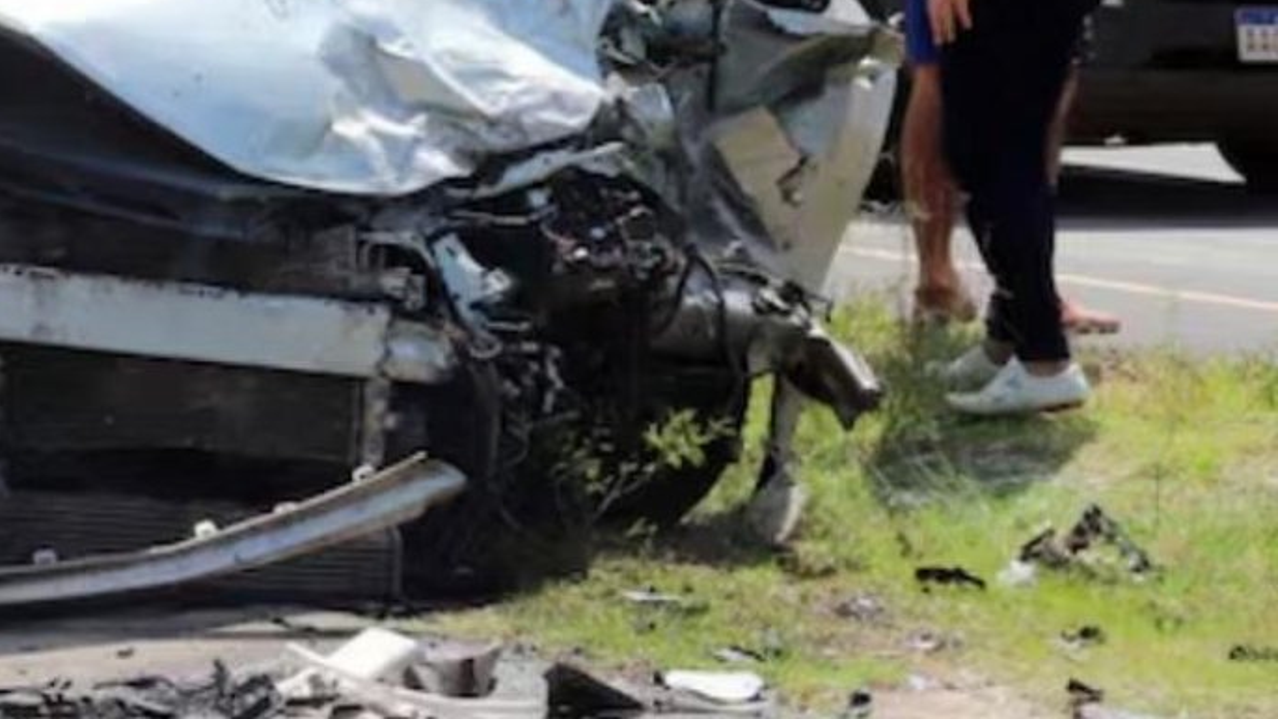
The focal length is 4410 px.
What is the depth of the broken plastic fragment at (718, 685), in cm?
654.3
